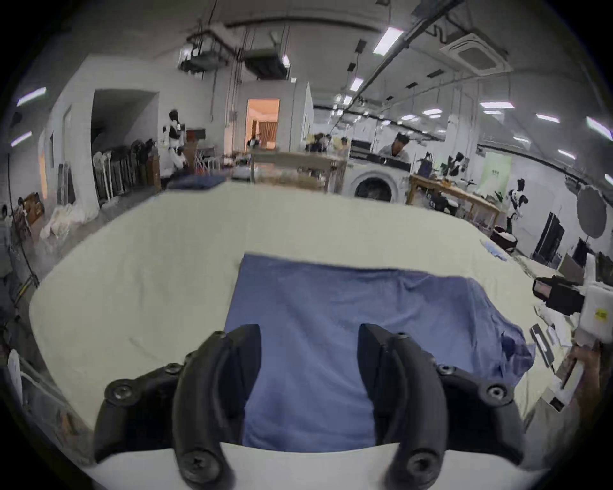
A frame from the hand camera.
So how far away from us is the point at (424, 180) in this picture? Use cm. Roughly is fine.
139 cm.
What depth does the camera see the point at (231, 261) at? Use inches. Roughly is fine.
The depth is 15 in.
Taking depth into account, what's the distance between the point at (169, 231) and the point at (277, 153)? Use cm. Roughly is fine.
roughly 123 cm
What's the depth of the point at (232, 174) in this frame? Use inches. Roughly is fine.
It's about 140 in away.
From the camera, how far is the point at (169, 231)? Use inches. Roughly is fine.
Around 17 in.
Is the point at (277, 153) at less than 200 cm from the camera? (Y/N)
Y
